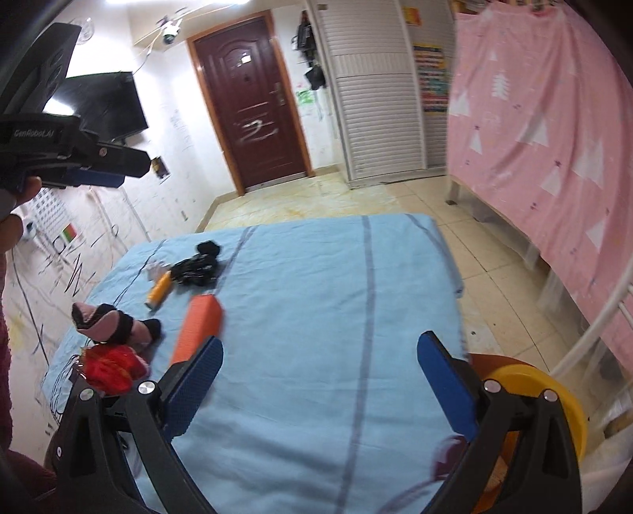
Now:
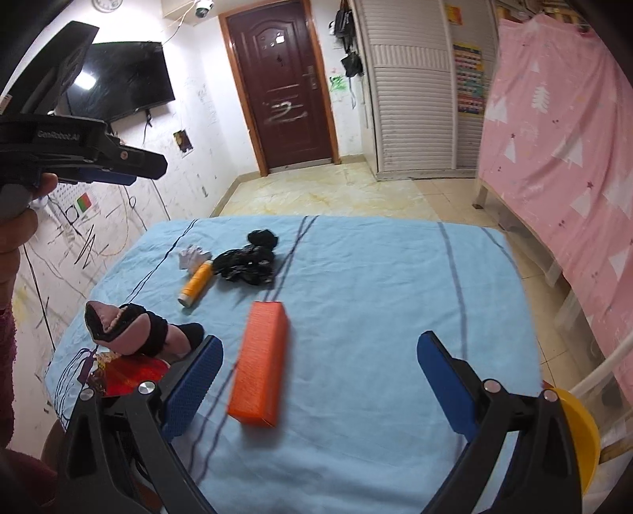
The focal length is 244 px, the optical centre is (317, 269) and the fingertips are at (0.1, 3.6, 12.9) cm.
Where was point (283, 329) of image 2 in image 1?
[216, 316]
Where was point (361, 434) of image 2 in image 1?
[267, 396]
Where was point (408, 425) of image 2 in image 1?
[308, 390]
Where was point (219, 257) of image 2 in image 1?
[174, 267]
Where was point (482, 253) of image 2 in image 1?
[401, 237]
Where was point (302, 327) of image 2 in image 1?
[233, 314]
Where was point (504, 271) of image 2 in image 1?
[424, 250]
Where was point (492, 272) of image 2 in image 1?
[410, 252]
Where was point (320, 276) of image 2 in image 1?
[251, 274]
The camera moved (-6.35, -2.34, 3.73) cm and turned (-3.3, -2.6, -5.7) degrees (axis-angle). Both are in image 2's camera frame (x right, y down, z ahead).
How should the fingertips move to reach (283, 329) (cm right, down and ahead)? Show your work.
In image 1: (216, 316)
Lens distortion: too large to triangulate
Depth by eye ≈ 18.2 cm
Right of the camera = (x - centre x) · depth / focal length = (283 - 317) · 18.2 / 244 = -2.5 cm
Down from the camera = (y - centre y) · depth / focal length = (329 - 269) · 18.2 / 244 = 4.5 cm
From the fingertips = (right, down, depth) - fingertips = (-2.5, 4.5, 18.2) - (0.1, 3.6, 12.9) = (-2.6, 0.9, 5.3) cm
Is that point where the fingertips would close? no
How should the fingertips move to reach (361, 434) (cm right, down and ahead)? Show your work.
In image 1: (267, 396)
Lens distortion: too large to triangulate
Depth by eye ≈ 12.3 cm
Right of the camera ≈ 2.7 cm
Down from the camera ≈ 10.1 cm
From the fingertips = (right, down, depth) - fingertips = (2.7, 10.1, 12.3) - (0.1, 3.6, 12.9) = (2.6, 6.5, -0.6) cm
Is that point where the fingertips would close? no
